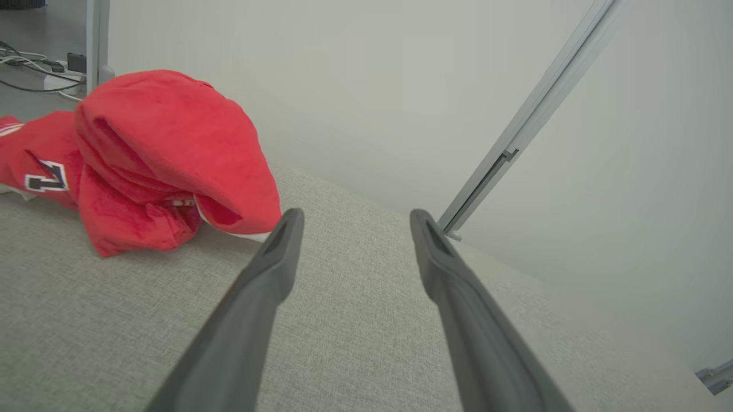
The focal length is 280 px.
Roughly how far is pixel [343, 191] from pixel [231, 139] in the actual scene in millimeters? ~232 millimetres
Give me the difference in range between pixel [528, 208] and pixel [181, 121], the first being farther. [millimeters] ~504 millimetres
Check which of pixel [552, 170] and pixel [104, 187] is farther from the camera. pixel [552, 170]
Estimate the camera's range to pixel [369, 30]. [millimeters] ~577 millimetres
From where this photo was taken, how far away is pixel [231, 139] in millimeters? ~222 millimetres
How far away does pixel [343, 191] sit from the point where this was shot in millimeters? ~440 millimetres
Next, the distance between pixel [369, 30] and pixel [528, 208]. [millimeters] ~569 millimetres
